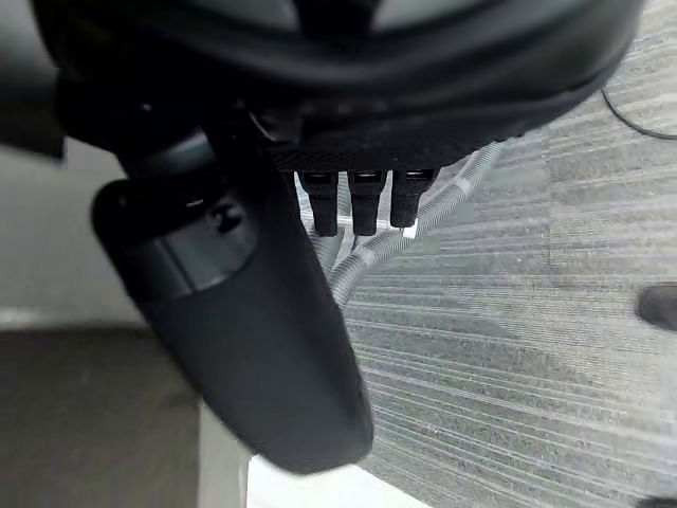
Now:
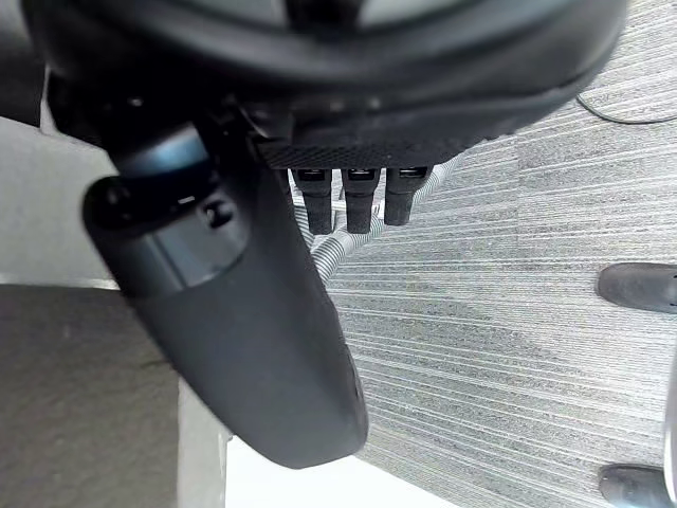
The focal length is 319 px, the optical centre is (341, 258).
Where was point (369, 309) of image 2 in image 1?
[390, 324]
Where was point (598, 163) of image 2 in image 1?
[637, 179]
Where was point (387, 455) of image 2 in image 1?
[408, 477]
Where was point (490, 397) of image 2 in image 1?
[519, 421]
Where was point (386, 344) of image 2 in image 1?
[408, 360]
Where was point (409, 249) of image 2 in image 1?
[433, 264]
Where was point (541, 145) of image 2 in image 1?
[574, 159]
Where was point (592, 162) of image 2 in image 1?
[631, 178]
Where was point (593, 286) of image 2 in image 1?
[633, 306]
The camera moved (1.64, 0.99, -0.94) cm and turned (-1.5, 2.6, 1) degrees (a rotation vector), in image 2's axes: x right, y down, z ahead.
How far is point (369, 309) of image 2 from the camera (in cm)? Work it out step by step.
In image 1: (390, 324)
Lens distortion: small
Without the rotation = (390, 324) rotated by (1.5, -2.6, -1) degrees = (376, 314)
Shift in x = 376 − 369 = 7 px, too small to triangulate
Depth ≈ 76.9 cm
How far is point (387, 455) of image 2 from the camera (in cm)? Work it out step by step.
In image 1: (408, 477)
Lens distortion: small
Without the rotation = (408, 477) rotated by (1.5, -2.6, -1) degrees = (396, 462)
Shift in x = 396 − 387 = 9 px, too small to triangulate
Depth ≈ 72.7 cm
